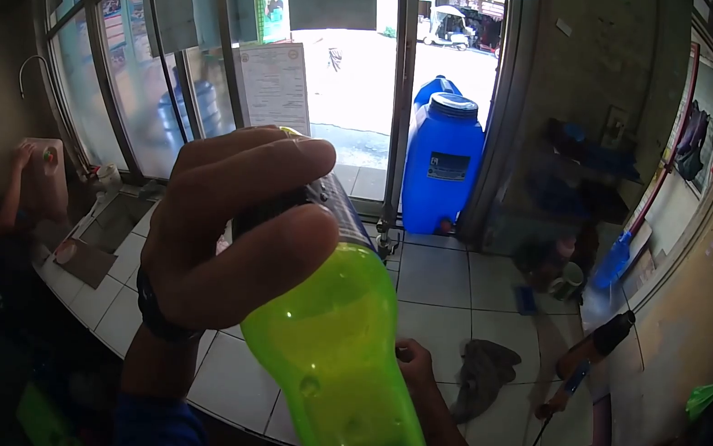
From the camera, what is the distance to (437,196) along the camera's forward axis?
0.737m

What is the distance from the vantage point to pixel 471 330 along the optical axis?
616 millimetres

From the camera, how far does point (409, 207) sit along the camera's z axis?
0.805m

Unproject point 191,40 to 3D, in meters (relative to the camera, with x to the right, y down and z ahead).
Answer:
(-0.448, -0.500, 0.549)

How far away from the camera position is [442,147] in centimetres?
61.7

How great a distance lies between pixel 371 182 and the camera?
1064 mm

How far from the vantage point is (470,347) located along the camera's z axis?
555 mm

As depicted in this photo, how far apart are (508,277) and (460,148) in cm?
40.7

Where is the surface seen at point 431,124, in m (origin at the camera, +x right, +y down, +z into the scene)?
(0.177, -0.225, 0.607)

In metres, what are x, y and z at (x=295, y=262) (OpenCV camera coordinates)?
(-0.015, 0.009, 0.066)

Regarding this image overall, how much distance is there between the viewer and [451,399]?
0.496m

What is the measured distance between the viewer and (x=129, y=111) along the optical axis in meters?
1.298

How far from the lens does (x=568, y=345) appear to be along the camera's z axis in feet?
1.779

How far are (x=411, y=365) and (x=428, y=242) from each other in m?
0.435
